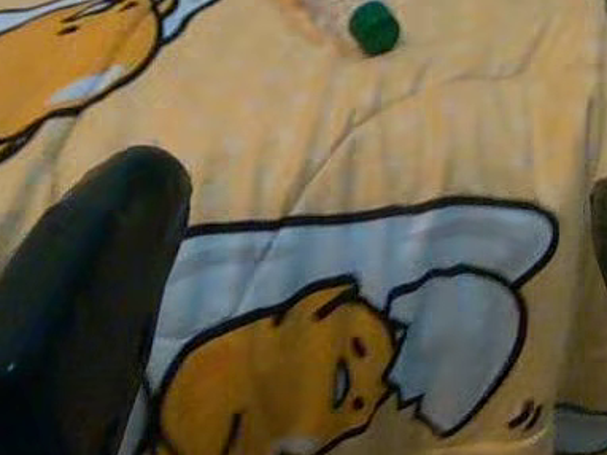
(1) What's the green cap's width?
A) 27 mm
B) 48 mm
C) 84 mm
Solution: A
